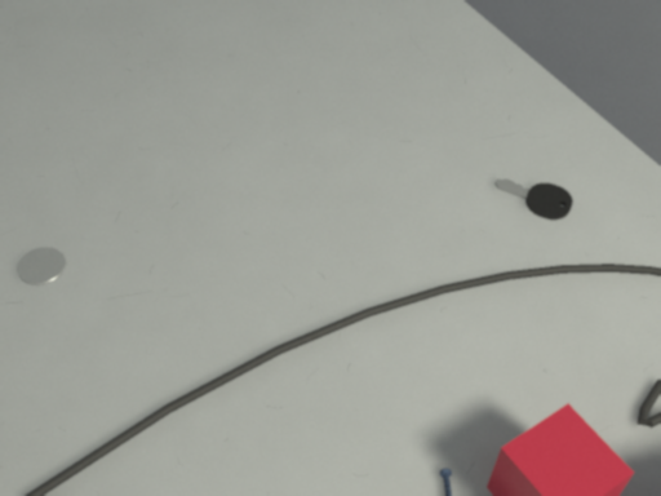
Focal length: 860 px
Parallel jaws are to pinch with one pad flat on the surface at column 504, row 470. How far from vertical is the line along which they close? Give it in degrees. 90
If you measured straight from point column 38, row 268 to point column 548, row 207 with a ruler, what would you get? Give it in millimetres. 278
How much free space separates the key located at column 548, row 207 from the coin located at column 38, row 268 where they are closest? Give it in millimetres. 242
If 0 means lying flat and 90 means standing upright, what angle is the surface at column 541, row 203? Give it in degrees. 0
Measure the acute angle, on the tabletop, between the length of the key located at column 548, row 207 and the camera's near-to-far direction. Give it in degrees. 64
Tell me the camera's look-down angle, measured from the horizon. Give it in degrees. 50
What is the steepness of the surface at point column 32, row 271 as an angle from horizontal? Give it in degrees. 0
